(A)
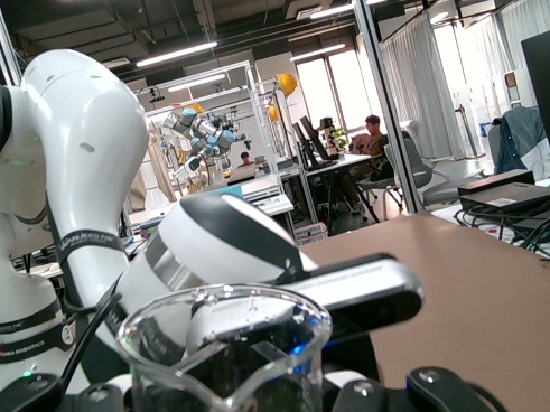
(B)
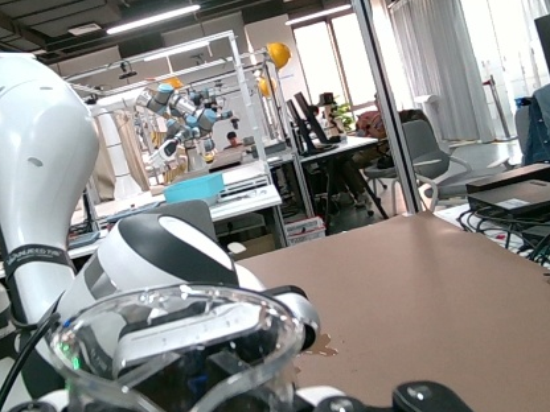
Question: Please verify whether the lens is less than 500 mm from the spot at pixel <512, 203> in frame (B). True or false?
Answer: false

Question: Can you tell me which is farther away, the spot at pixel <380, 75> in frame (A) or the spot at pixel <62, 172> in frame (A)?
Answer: spot at pixel <380, 75> in frame (A)

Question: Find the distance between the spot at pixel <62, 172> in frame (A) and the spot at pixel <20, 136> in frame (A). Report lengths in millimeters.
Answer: 162

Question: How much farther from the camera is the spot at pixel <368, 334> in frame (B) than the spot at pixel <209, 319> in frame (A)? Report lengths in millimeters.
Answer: 748

